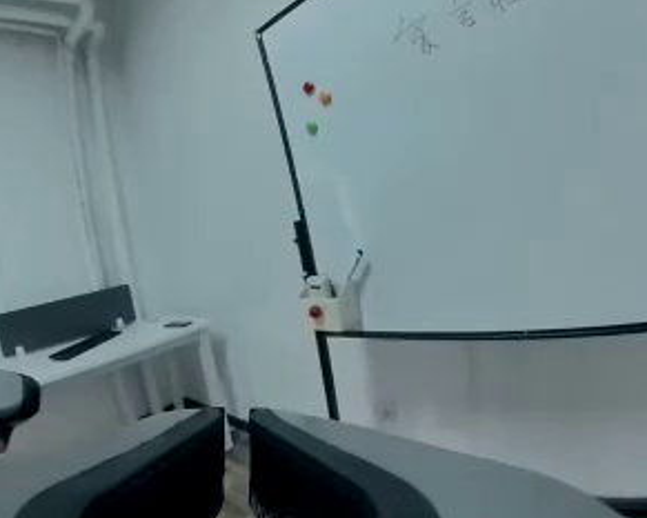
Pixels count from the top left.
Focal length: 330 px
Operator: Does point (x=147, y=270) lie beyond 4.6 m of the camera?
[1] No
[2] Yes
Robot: 1
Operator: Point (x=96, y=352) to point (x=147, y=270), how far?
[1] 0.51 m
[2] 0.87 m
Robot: 2
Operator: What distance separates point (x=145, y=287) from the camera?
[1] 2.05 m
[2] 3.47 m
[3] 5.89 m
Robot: 1
